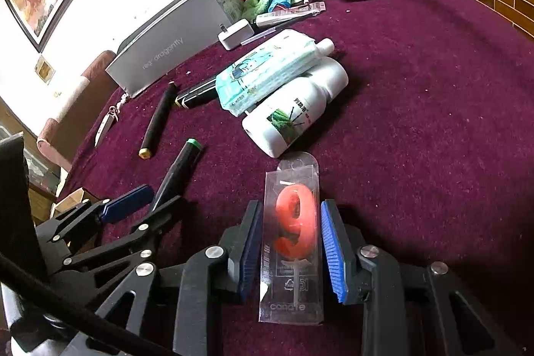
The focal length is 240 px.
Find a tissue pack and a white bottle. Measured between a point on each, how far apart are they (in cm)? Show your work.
Tissue pack: at (264, 70), depth ≈ 14.5 cm
White bottle: at (298, 109), depth ≈ 14.7 cm
Gap in the image plane ≈ 3.4 cm
Depth gap = 14.7 - 14.5 = 0.2 cm
Straight-line distance = √(gap in the image plane² + depth gap²) = √(3.4² + 0.2²) = 3.4 cm
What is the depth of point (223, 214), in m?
0.155
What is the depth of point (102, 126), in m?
0.393
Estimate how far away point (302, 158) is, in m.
0.150
